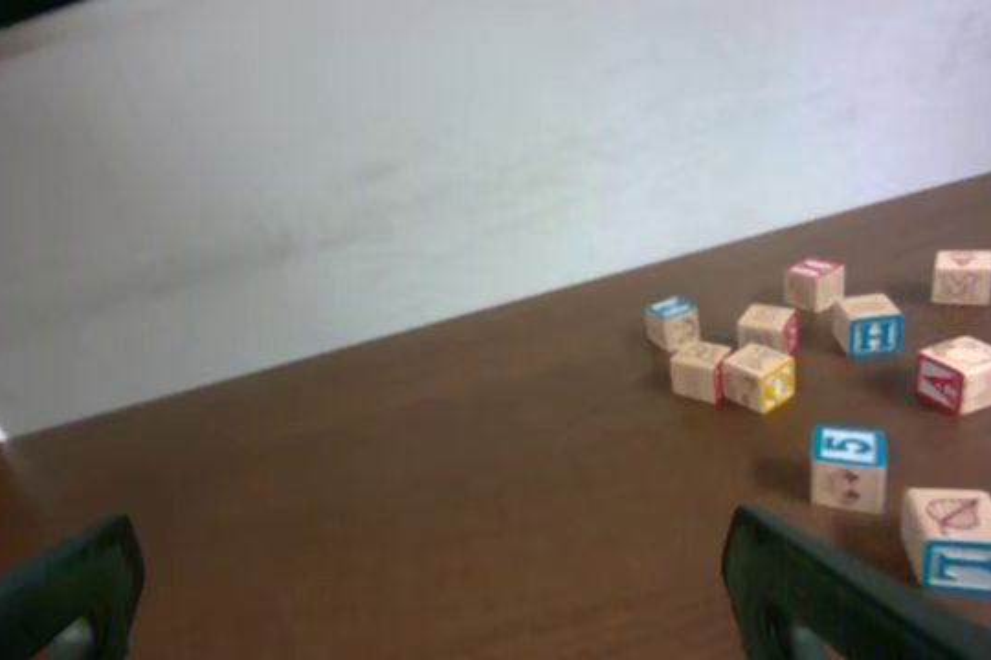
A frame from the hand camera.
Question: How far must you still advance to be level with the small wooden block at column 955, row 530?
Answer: Still 11.6 cm.

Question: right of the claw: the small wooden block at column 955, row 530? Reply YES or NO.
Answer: YES.

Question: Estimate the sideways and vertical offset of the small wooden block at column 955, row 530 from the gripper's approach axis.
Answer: The gripper should go 21.9 cm right and 11.3 cm down.

